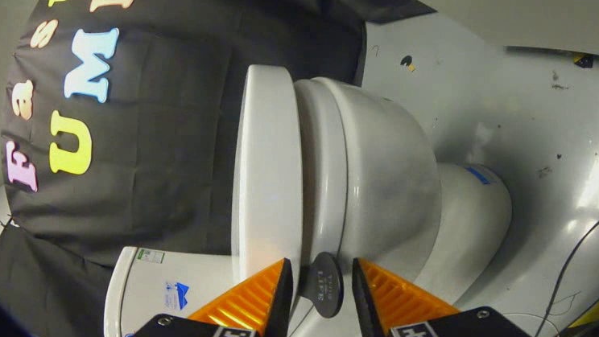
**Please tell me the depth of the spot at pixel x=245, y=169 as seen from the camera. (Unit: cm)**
14.1

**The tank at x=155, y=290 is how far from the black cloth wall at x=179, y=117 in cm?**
77.4

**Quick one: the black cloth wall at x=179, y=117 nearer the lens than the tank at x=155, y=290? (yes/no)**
No.

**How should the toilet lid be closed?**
Lower it gently, without slamming

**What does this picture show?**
A sideways view of a white toilet on a grey floor, with a black cloth bearing colourful letters behind it and orange and black gripper fingers in front.

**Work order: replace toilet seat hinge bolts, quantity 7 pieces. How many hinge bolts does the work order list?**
The work order lists 7 pieces.

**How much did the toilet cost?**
The photo doesn't show what the toilet cost, so I can't tell.

